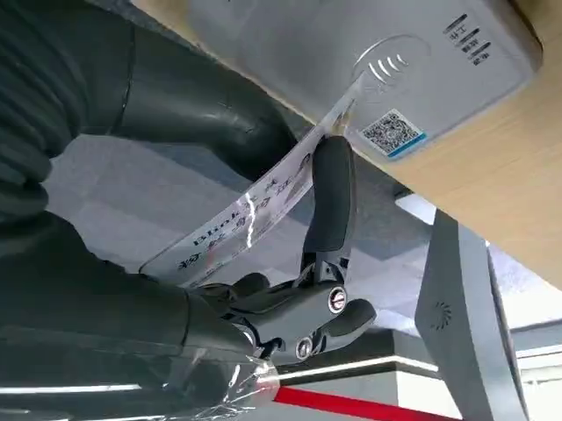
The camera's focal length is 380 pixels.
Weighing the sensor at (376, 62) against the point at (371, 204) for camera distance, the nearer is the sensor at (376, 62).
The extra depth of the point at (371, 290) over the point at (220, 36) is 228 centimetres.
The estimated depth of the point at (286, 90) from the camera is 16 centimetres.
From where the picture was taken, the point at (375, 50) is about 14 centimetres away.
